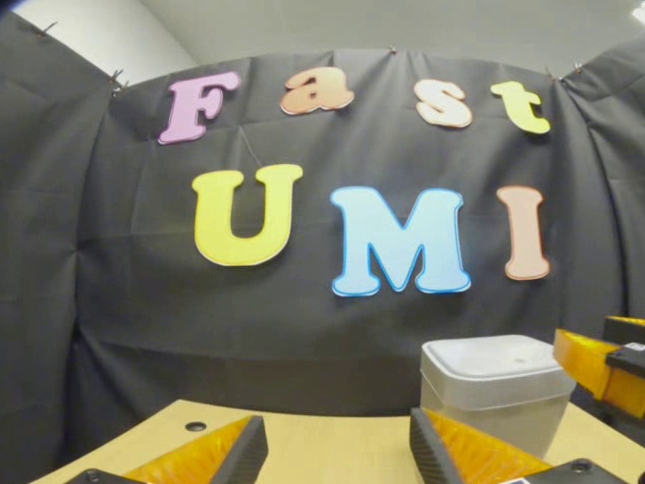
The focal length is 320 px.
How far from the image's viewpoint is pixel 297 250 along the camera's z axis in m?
0.90

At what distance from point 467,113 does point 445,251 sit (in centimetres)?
60.1

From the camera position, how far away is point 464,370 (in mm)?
369

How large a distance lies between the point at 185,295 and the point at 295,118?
752 mm

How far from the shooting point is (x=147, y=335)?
0.91m

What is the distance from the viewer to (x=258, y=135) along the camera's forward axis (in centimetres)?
100.6

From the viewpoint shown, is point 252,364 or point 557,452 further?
point 252,364

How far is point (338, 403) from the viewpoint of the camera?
820 millimetres

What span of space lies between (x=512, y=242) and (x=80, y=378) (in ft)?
5.47

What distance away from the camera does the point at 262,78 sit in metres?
1.07

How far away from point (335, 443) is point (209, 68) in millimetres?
1606

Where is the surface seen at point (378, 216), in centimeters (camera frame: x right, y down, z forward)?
(16.1, -8.6, 89.6)

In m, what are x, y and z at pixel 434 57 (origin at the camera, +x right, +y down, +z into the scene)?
(0.440, -0.880, 1.026)

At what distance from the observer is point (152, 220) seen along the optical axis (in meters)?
0.97

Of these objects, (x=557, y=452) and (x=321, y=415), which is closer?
(x=557, y=452)

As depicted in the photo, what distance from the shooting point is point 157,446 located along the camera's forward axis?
0.56 meters

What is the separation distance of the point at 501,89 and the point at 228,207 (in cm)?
114.4

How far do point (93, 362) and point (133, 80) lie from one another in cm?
168.3

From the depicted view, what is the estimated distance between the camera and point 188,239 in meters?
0.94

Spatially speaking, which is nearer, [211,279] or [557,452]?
[557,452]

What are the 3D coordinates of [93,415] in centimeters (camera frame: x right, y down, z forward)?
(-95.0, 75.1, 83.0)
